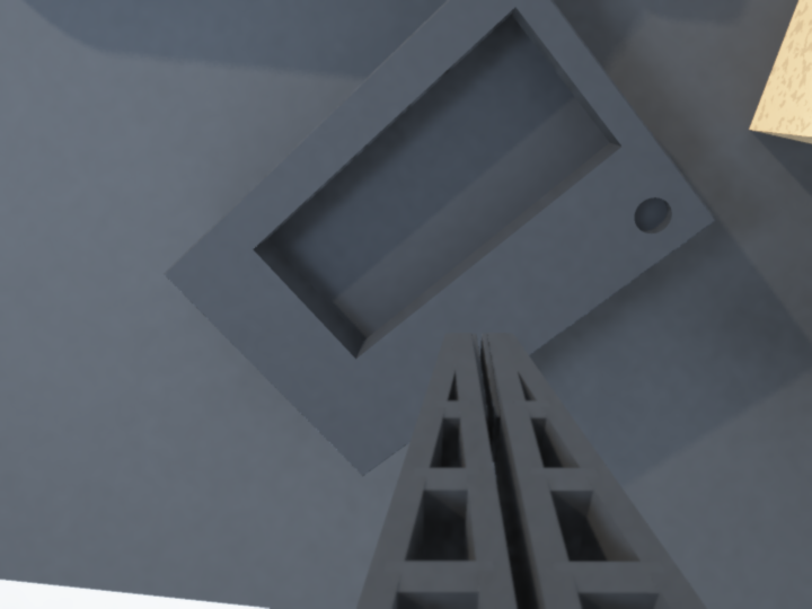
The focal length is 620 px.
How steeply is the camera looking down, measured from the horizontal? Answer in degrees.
71 deg
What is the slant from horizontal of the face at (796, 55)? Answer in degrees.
90 deg
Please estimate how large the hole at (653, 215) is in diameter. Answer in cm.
1 cm
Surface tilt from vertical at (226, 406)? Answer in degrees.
90 deg
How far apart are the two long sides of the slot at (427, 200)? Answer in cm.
4 cm
